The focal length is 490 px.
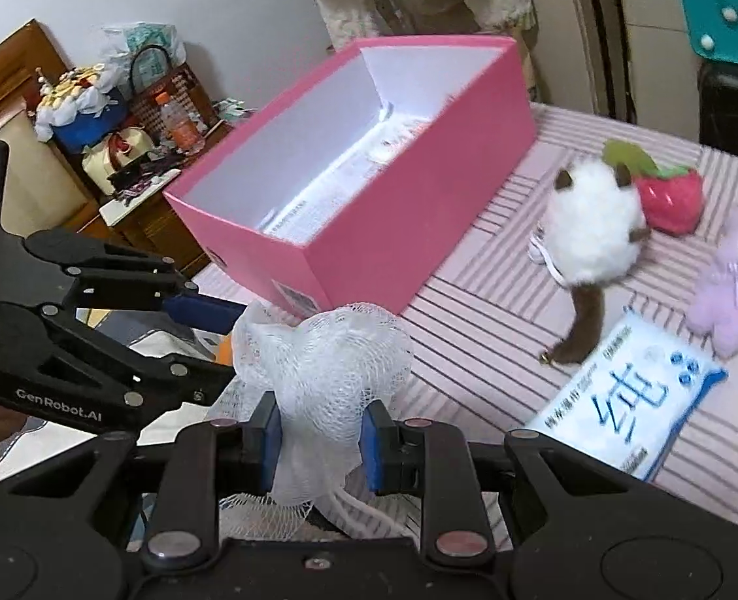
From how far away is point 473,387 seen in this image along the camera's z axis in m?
0.293

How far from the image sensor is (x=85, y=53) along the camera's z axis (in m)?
1.043

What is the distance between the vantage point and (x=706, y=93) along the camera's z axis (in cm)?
64.8

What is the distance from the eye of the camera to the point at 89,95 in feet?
3.034

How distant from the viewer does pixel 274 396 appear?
142 millimetres

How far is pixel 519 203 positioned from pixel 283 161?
23.2 cm

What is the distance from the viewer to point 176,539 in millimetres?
60

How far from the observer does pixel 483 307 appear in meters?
0.332

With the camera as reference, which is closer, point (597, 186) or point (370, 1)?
point (597, 186)

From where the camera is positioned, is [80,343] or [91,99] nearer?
[80,343]

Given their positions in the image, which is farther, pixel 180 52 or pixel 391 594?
pixel 180 52

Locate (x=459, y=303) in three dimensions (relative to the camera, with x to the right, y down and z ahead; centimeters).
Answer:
(6.4, 0.2, 34.2)

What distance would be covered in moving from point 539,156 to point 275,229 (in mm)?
261

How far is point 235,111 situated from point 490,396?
1.080 meters

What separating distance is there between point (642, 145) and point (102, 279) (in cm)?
43.5

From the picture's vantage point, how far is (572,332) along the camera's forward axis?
11.39 inches

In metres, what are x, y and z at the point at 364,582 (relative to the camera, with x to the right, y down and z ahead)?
(0.000, 0.036, 0.054)

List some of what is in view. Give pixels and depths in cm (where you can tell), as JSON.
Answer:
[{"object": "white mesh puff", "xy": [321, 364]}, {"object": "striped desk", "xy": [487, 286], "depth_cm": 34.2}]
